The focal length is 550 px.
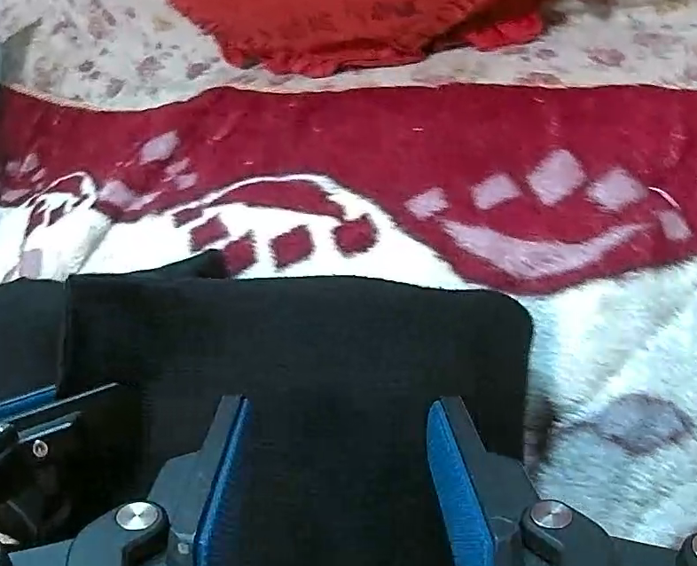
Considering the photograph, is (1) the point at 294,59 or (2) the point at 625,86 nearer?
(2) the point at 625,86

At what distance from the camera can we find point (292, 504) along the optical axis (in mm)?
134

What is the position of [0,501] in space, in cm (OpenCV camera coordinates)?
(-9.0, 5.8, 11.3)

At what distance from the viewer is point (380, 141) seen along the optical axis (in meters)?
0.279

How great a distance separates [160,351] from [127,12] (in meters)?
0.561

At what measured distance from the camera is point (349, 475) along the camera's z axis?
0.134 metres

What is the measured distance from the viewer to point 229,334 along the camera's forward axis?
16.2cm

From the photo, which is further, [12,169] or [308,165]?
[12,169]

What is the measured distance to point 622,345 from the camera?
164mm

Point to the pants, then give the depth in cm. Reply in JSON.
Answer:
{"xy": [325, 354], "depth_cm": 14.9}

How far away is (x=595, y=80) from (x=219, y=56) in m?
0.399

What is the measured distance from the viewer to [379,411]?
13.8 cm

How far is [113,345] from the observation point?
17.1 centimetres

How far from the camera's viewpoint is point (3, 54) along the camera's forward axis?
588 mm

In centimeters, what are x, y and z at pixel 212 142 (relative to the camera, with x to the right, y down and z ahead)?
(-9.0, -9.4, 34.8)

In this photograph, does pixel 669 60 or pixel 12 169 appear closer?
pixel 669 60

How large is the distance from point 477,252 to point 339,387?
0.098 meters

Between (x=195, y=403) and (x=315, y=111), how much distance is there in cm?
22.0
